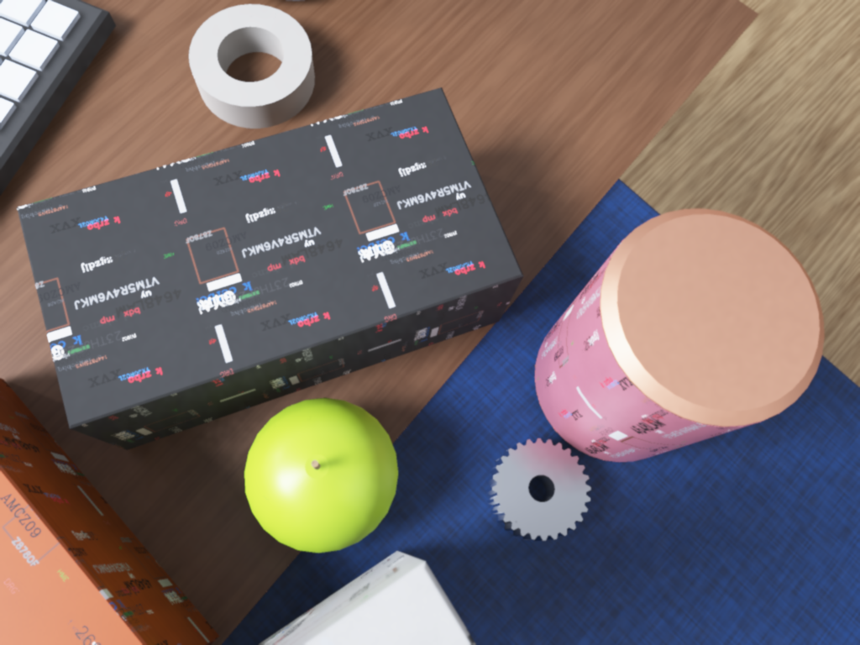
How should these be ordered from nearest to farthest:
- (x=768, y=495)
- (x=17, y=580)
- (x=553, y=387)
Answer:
(x=17, y=580) < (x=553, y=387) < (x=768, y=495)

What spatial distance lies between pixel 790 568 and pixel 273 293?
9.88 inches

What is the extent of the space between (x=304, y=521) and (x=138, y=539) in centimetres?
8.7

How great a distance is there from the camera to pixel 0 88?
13.23 inches

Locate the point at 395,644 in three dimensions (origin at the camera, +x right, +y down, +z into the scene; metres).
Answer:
(-0.006, 0.053, 0.118)

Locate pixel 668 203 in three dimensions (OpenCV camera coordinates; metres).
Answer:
(0.386, -0.192, 1.161)

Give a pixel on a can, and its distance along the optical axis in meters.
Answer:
(681, 338), 0.225 meters

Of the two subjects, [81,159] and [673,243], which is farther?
[81,159]

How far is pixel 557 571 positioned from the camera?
0.307m

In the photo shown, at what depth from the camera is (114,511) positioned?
29.9cm

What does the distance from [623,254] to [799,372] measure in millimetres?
65

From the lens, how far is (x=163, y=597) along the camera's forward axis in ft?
0.872

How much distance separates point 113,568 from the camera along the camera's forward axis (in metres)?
0.245

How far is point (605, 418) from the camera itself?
26.3 centimetres

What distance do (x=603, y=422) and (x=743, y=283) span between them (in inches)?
2.83

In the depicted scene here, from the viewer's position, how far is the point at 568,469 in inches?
11.91

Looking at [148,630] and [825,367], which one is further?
[825,367]

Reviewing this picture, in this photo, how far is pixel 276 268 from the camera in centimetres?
27.2
